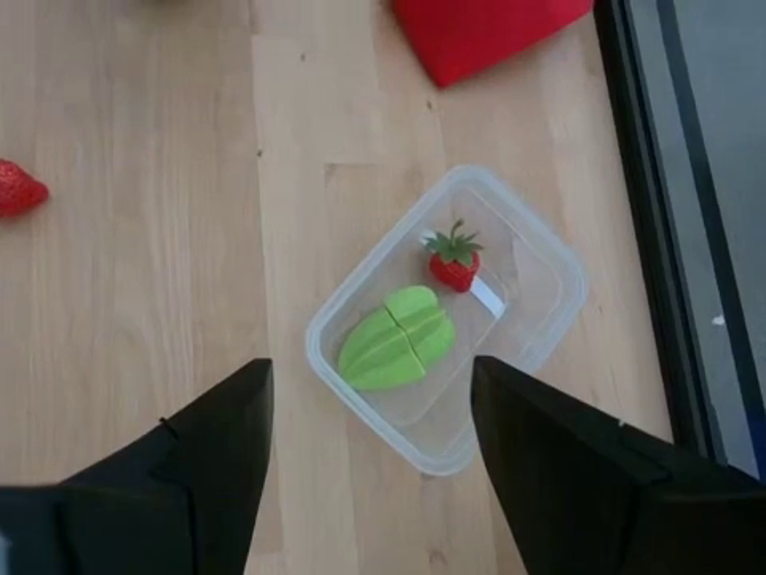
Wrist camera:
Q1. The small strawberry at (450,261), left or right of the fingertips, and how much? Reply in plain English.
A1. Estimate: 2.9 inches to the right.

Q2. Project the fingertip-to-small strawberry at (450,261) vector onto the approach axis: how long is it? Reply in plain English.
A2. Something like 9.1 inches.

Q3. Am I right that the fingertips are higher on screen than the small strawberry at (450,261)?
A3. No.

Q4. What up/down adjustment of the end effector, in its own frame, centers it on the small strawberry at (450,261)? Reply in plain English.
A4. It's 1.8 inches down in the gripper's frame.

